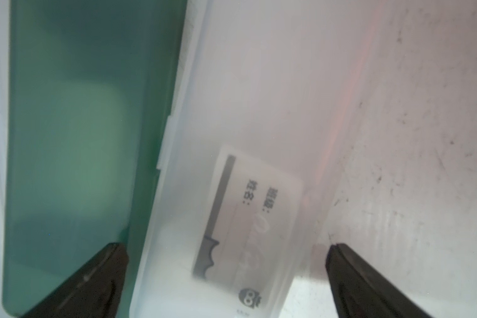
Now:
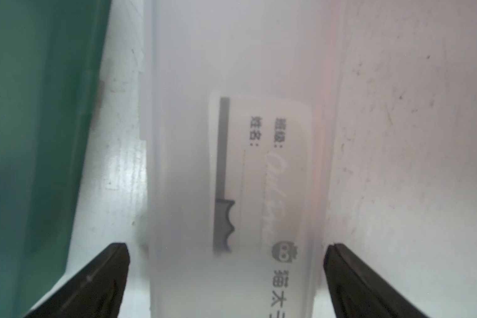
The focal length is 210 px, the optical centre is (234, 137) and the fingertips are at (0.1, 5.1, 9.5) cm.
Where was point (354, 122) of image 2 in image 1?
[402, 168]
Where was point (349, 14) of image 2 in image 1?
[388, 70]
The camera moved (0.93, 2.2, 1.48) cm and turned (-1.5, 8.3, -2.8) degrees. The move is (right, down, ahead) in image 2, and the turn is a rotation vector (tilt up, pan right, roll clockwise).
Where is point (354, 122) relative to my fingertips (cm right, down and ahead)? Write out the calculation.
Same point in image 1: (402, 168)
Lens distortion: small
Without the rotation = (402, 168) rotated by (1.5, -8.3, 2.8) degrees = (355, 166)
Disparity in y = 166 - 122 = 44 px
Pixels from centre = 166 - 137 = 29 px
Depth = (focal length * move down - pixels from centre * move ahead) / disparity = (210 * 2.2 - 29 * 1.48) / 44 = (462 - 42.92) / 44 = 419.08 / 44 = 9.5 cm
Right of the camera = (x - centre x) * depth / focal length = (354 - 234) * 9.5 / 210 = 5.4 cm
Down from the camera = (y - centre y) * depth / focal length = (122 - 137) * 9.5 / 210 = -0.7 cm
Offset = (right, down, depth) - fingertips = (5.4, -0.7, 9.5) - (0.1, 5.1, 9.5) = (5.3, -5.8, 0.0) cm
Is that point where the fingertips would close? no
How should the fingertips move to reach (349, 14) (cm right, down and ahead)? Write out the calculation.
Same point in image 1: (388, 70)
Lens distortion: small
Without the rotation = (388, 70) rotated by (1.5, -8.3, 2.8) degrees = (349, 76)
Disparity in y = 76 - 14 = 62 px
Pixels from centre = 76 - 137 = -61 px
Depth = (focal length * move down - pixels from centre * move ahead) / disparity = (210 * 2.2 - (-61) * 1.48) / 62 = (462 - (-90.28)) / 62 = 552.28 / 62 = 8.9 cm
Right of the camera: about 4.9 cm
Down from the camera: about -4.8 cm
Offset = (right, down, depth) - fingertips = (4.9, -4.8, 8.9) - (0.1, 5.1, 9.5) = (4.8, -9.9, -0.6) cm
Is that point where the fingertips would close? no
